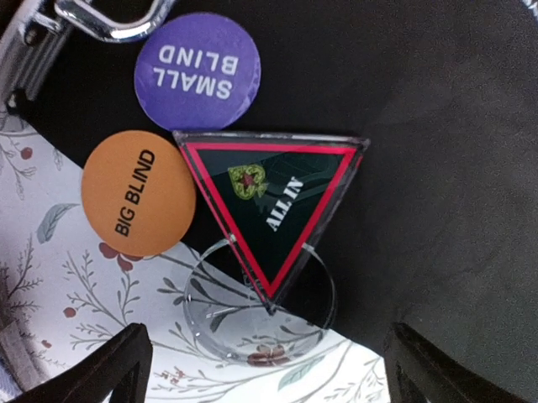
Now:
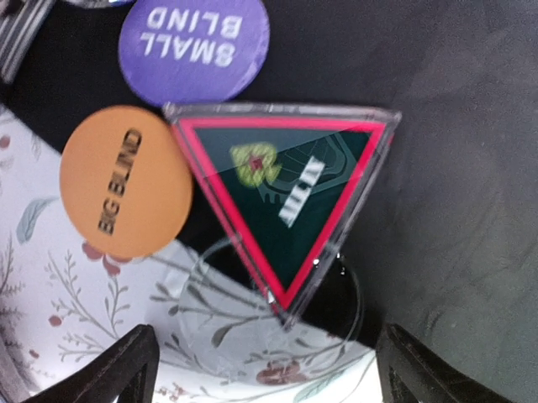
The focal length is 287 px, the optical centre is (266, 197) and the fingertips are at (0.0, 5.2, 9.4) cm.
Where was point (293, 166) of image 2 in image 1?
[279, 182]
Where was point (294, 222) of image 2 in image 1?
[279, 226]
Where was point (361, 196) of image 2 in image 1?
[334, 207]
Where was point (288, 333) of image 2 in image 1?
[274, 321]
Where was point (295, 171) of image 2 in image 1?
[280, 186]
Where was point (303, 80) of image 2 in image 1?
[288, 110]
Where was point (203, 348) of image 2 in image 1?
[203, 333]
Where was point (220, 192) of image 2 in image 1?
[218, 203]
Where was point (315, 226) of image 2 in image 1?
[296, 230]
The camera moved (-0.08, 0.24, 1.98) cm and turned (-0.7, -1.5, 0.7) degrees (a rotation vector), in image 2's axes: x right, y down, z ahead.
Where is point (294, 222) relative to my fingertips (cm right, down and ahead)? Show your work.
Same point in image 1: (279, 226)
Lens distortion: small
Corrected for the turn = (279, 226) rotated by (0.7, 1.5, -0.7) degrees = (287, 222)
Parallax in x = 287 - 294 = -7 px, too small to triangulate
Estimated depth ≈ 7.6 cm
Right of the camera = (x - centre x) · depth / focal length = (294 - 266) · 7.6 / 287 = 0.7 cm
Down from the camera = (y - centre y) · depth / focal length = (222 - 197) · 7.6 / 287 = 0.7 cm
From the fingertips = (right, down, depth) - fingertips = (0.7, 0.7, 7.6) - (0.0, 5.2, 9.4) = (0.7, -4.5, -1.8) cm
Between the fingers? no
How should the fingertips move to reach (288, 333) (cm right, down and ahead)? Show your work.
Same point in image 1: (274, 321)
Lens distortion: too large to triangulate
Estimated depth ≈ 9.6 cm
Right of the camera ≈ 0.8 cm
Down from the camera ≈ 4.9 cm
From the fingertips = (right, down, depth) - fingertips = (0.8, 4.9, 9.6) - (0.0, 5.2, 9.4) = (0.8, -0.3, 0.2) cm
Between the fingers? yes
